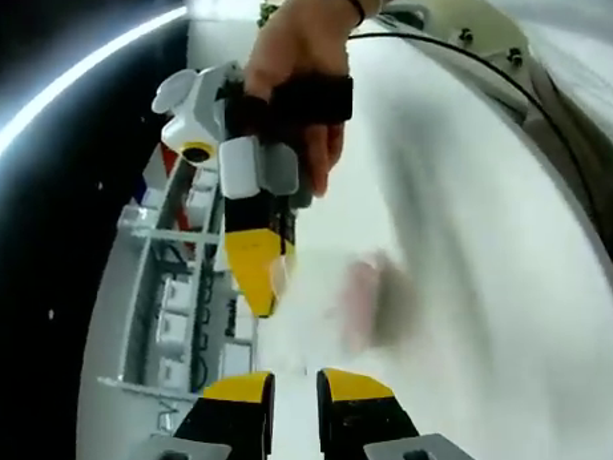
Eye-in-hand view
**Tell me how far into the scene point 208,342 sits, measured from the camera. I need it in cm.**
273.3

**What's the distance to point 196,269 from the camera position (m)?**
2.572

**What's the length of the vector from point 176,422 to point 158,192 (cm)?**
272.3

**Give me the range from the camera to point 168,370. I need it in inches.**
80.6

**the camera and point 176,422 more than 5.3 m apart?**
no

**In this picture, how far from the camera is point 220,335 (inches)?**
110.8

